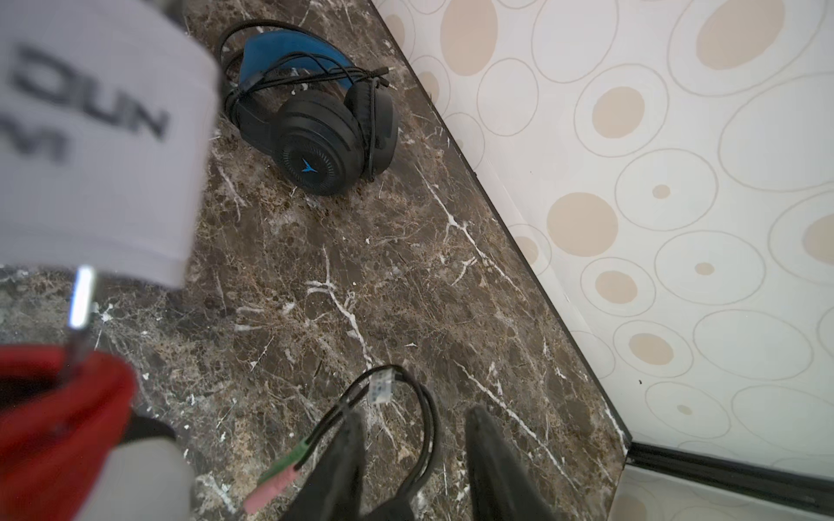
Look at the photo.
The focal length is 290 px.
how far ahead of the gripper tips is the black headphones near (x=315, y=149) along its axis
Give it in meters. approx. 0.244 meters
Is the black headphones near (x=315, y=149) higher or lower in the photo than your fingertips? higher
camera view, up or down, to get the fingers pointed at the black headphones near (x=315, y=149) up
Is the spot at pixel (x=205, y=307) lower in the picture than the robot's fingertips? no
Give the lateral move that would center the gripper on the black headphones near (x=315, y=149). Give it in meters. left: 0.096 meters
